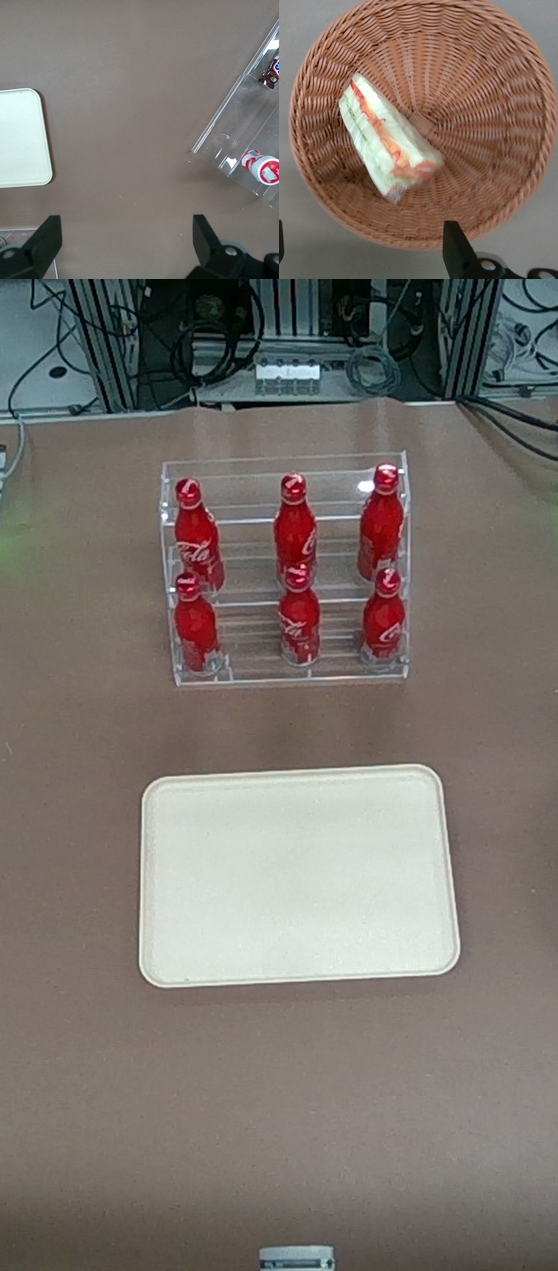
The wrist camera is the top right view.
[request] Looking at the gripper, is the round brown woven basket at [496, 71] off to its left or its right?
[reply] From what I can see, right.
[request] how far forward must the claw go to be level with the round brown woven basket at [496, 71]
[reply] Still 17.0 centimeters.
